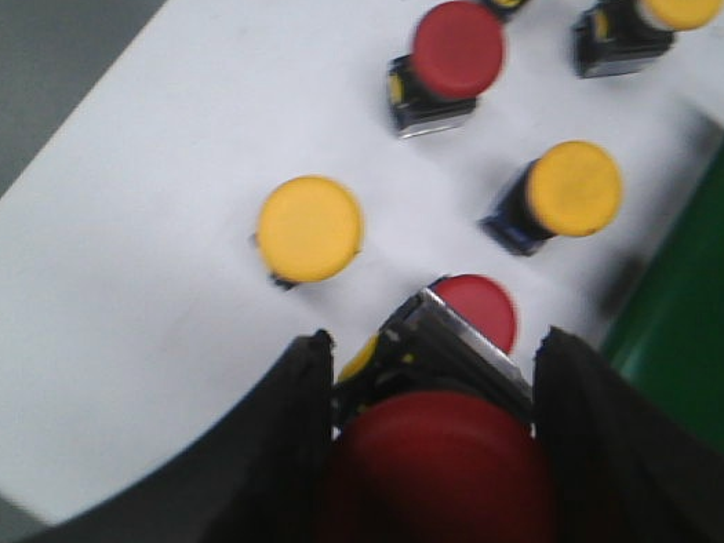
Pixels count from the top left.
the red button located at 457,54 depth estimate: 261 millimeters
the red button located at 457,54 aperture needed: 36 millimeters
